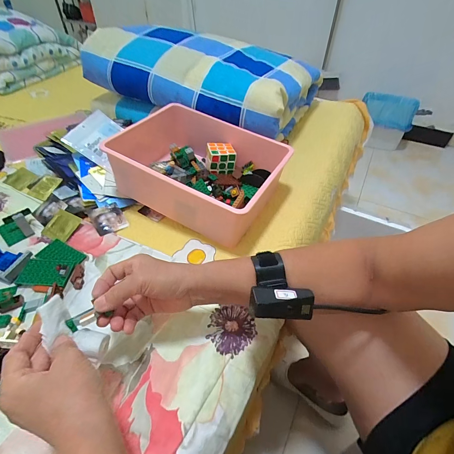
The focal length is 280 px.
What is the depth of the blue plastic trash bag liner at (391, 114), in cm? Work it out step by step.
Opposite edges: (362, 100), (417, 110)
Actual size ≈ 32.3 cm
Apparent size = √((417 − 362)² + (110 − 100)²) = 56 px
Distance from the camera = focal length × actual size / apparent size = 280 × 32.3 / 56 = 161.5 cm
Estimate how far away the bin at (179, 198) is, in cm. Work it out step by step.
Opposite edges: (106, 139), (256, 216)
Actual size ≈ 34.9 cm
Apparent size = √((256 − 106)² + (216 − 139)²) = 169 px
Distance from the camera = focal length × actual size / apparent size = 280 × 34.9 / 169 = 57.8 cm
